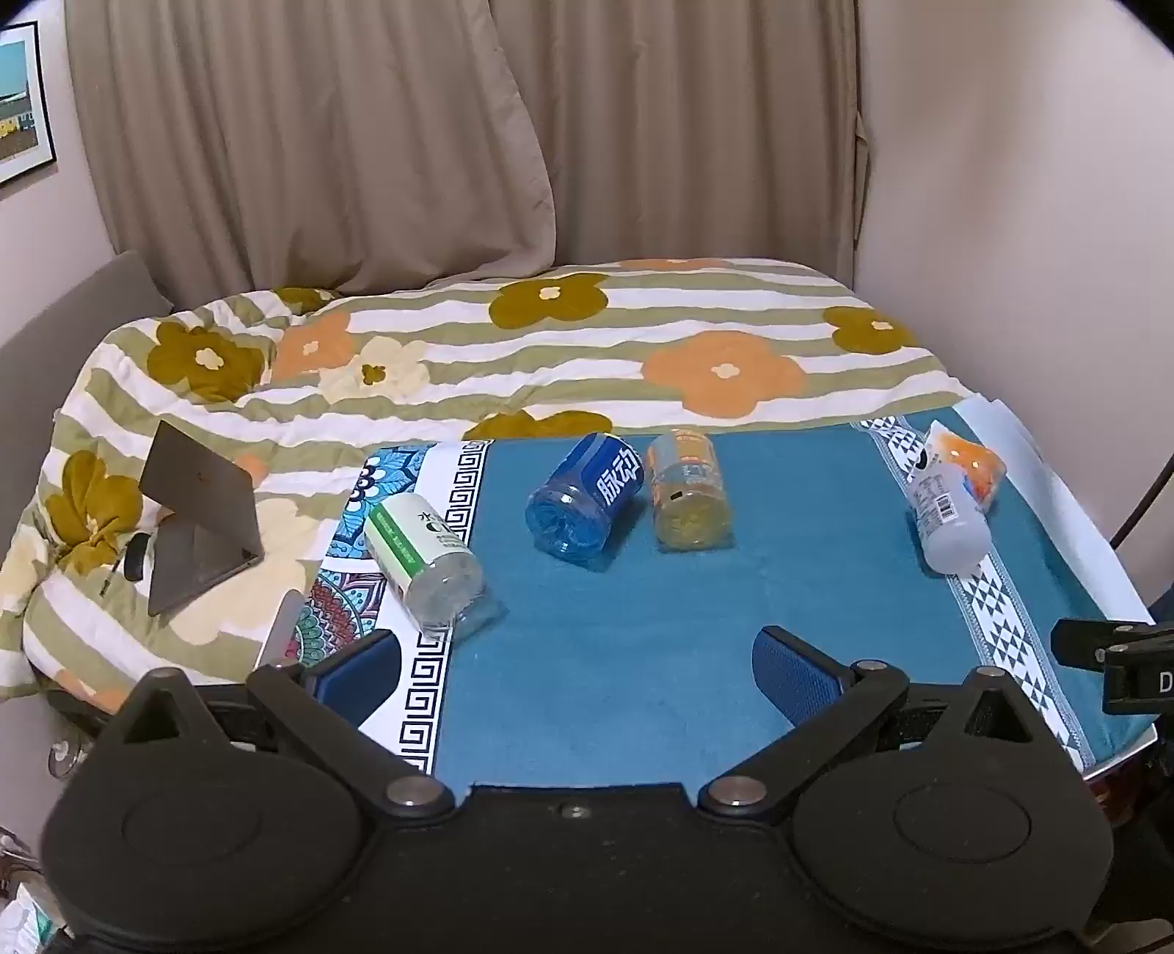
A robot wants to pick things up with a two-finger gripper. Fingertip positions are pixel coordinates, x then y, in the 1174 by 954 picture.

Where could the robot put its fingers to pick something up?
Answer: [[907, 510], [993, 553]]

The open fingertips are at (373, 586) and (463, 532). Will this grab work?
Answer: Yes

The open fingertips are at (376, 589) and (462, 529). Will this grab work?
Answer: Yes

